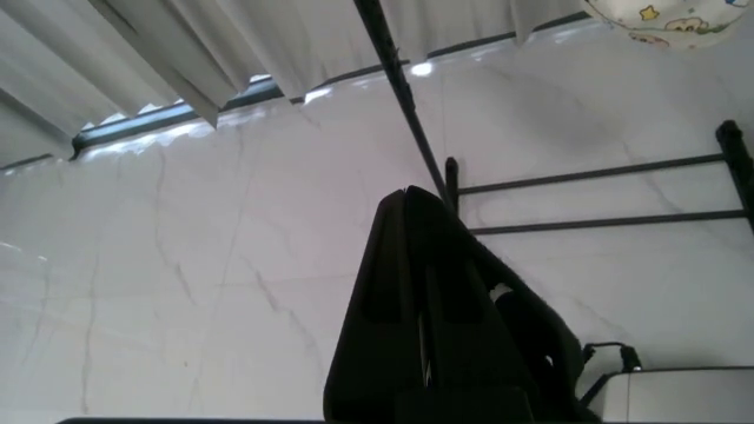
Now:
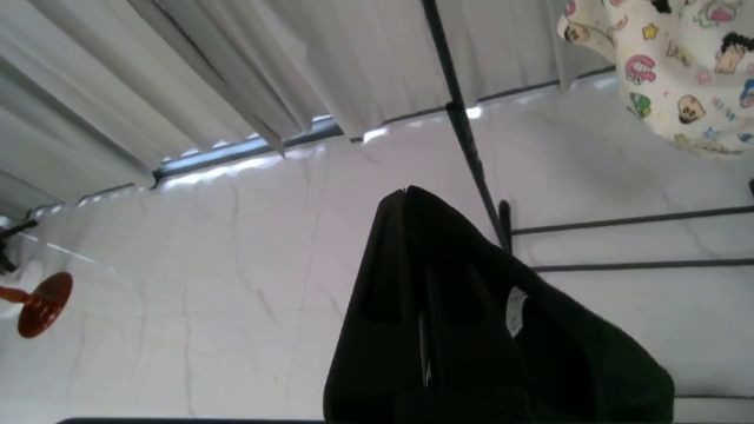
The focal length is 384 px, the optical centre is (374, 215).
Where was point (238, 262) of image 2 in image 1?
[158, 235]
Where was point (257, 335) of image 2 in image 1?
[169, 315]
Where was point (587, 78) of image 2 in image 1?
[546, 30]
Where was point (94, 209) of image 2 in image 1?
[7, 183]
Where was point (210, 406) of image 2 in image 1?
[107, 400]
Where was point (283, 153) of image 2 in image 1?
[214, 119]
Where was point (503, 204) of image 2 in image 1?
[450, 161]
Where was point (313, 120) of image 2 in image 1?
[251, 81]
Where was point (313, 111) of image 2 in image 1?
[251, 69]
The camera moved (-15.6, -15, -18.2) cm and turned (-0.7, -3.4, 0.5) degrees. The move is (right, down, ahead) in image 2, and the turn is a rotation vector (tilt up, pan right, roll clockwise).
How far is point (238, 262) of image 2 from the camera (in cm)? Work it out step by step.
Same point in image 1: (158, 235)
Lens distortion: small
Without the rotation = (158, 235) rotated by (0.7, 3.4, -0.5) degrees = (187, 231)
Parallax in x = 187 - 238 = -51 px
Pixels from centre = 187 - 374 = -187 px
Depth = (focal length * move right - pixels from centre * move ahead) / parallax = (384 * (-15.6) - (-187) * (-18.2)) / (-51) = (-5990.4 - 3403.4) / (-51) = -9393.8 / (-51) = 184.2 cm
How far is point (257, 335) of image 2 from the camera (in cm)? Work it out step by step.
Same point in image 1: (169, 315)
Lens distortion: small
Without the rotation = (169, 315) rotated by (0.7, 3.4, -0.5) degrees = (199, 309)
Parallax in x = 199 - 257 = -58 px
Pixels from centre = 199 - 374 = -175 px
Depth = (focal length * move right - pixels from centre * move ahead) / parallax = (384 * (-15.6) - (-175) * (-18.2)) / (-58) = (-5990.4 - 3185) / (-58) = -9175.4 / (-58) = 158.2 cm
